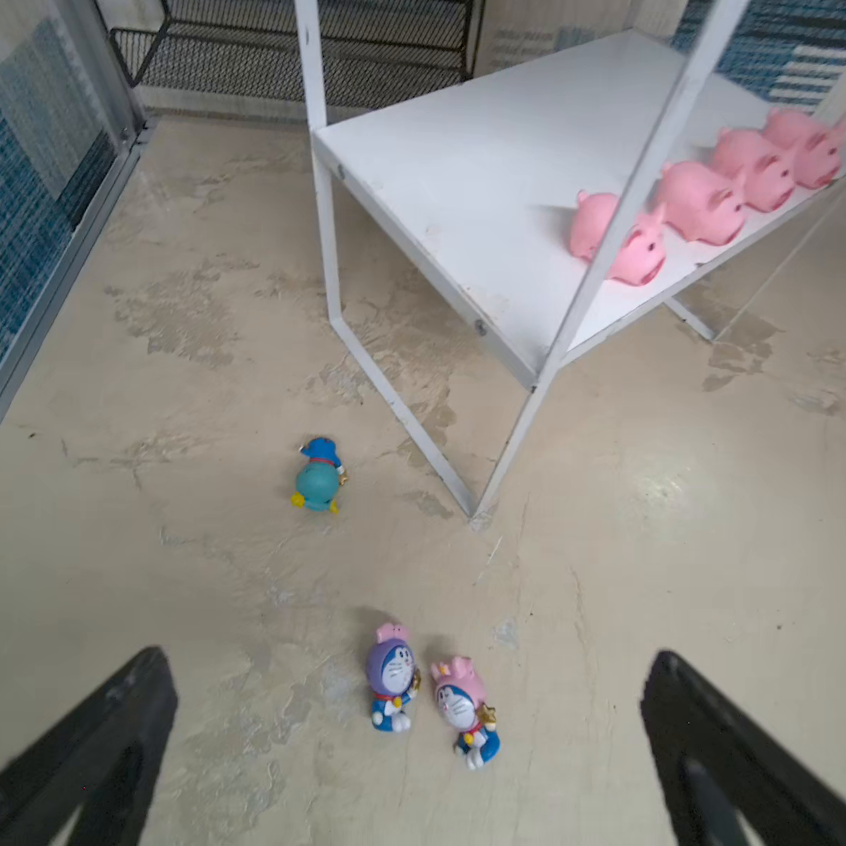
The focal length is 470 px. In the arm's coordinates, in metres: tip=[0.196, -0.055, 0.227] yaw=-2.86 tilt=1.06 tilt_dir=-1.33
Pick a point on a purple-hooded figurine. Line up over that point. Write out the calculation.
Purple-hooded figurine: pixel (392, 667)
Where the gripper would land: (383, 726)
Offset right in the image ≈ 0.004 m
Offset up in the image ≈ 0.025 m
Image right, in the arm's axes = (cos(yaw), sin(yaw)) = (cos(-2.86), sin(-2.86)) = (-0.961, -0.278)
Image up, in the arm's axes = (-sin(yaw), cos(yaw)) = (0.278, -0.961)
Move = offset right × image right + offset up × image up = 0.004 × (-0.961, -0.278) + 0.025 × (0.278, -0.961) = (0.003, -0.025) m
New position = tip + move = (0.196, -0.055) + (0.003, -0.025) = (0.199, -0.080) m
Length of the move = √(0.003² + (-0.025)²) = 0.025 m
Lined up before the move (within 0.02 m)? 0.025 ≥ 0.02, so no
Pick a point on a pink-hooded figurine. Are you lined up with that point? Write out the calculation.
Pink-hooded figurine: pixel (462, 697)
Where the gripper would land: (383, 726)
Offset right in the image ≈ 0.043 m
Offset up in the image ≈ 0.012 m
Image right, in the arm's axes = (cos(yaw), sin(yaw)) = (cos(-2.86), sin(-2.86)) = (-0.961, -0.278)
Image up, in the arm's axes = (-sin(yaw), cos(yaw)) = (0.278, -0.961)
Move = offset right × image right + offset up × image up = 0.043 × (-0.961, -0.278) + 0.012 × (0.278, -0.961) = (-0.038, -0.023) m
New position = tip + move = (0.196, -0.055) + (-0.038, -0.023) = (0.158, -0.078) m
Length of the move = √((-0.038)² + (-0.023)²) = 0.044 m
Lined up (within 0.02 m)? 0.044 ≥ 0.02, so no
